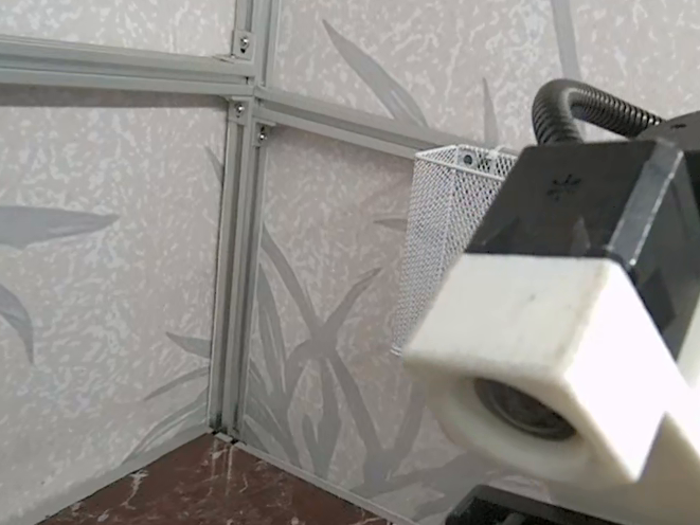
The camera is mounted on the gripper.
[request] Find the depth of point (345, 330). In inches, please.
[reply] Approximately 32.9 in
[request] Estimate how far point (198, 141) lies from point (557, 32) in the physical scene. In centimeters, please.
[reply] Approximately 39.0 cm
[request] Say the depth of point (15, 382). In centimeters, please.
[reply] Approximately 70.0 cm
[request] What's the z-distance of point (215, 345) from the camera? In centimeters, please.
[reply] Approximately 90.9 cm
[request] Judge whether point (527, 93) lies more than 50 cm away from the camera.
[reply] Yep
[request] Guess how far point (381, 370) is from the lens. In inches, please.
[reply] Approximately 32.2 in
